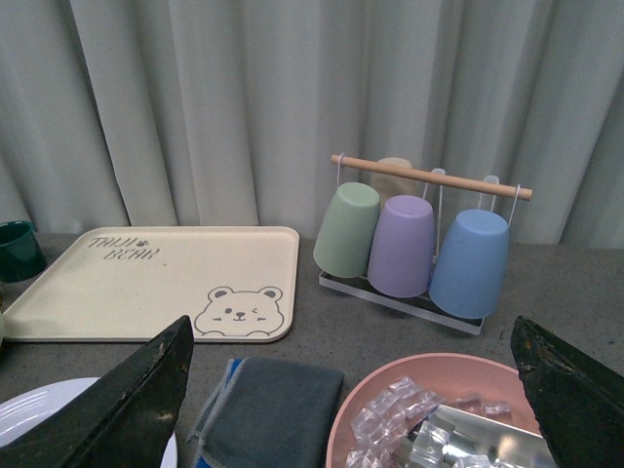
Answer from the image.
Would the gripper still be short of the plate at (35, 405) after advancing 3 inches in the direction it points? Answer: Yes.
On the wrist camera, does the arm need to shift up or down to be pointed dead at the plate at (35, 405)? Use a full sentence. Answer: Seen from the hand camera, aiming at the plate at (35, 405) calls for a shift down.
Give me the side offset to the plate at (35, 405), measured from the fingertips. Use a full sentence. Answer: The lateral offset of the plate at (35, 405) from the gripper fingertips is 11.3 inches left.
